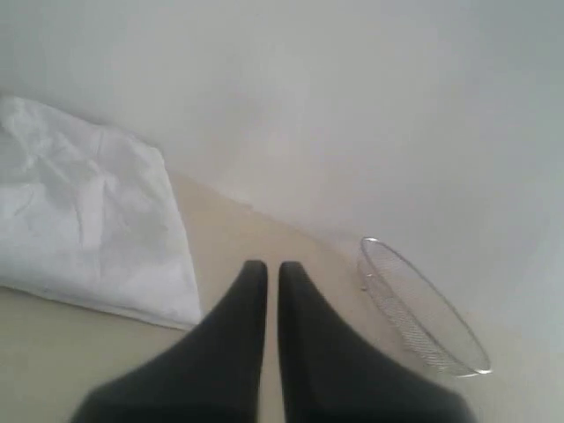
Tell me the distance from the viewpoint to the surface at [56, 334]. Roughly is fine. Answer: 0.36 metres
How far into the scene is the surface at [444, 204], counting from the camera? Roughly is fine. Answer: 0.84 metres
Where along the depth axis is the surface at [439, 262], counting from the camera? Roughly is fine. Answer: 0.91 metres
Find the depth of the surface at [240, 260]. Roughly is fine. Answer: 0.64 metres
What is the direct line distance between the surface at [340, 360] and the surface at [56, 334]? Roughly is fine. Answer: 0.37 metres
Estimate depth: the surface at [340, 360]. Roughly is fine. Answer: 0.06 metres
Given the surface at [223, 111] and the surface at [145, 304], return the one farther from the camera. Answer: the surface at [223, 111]
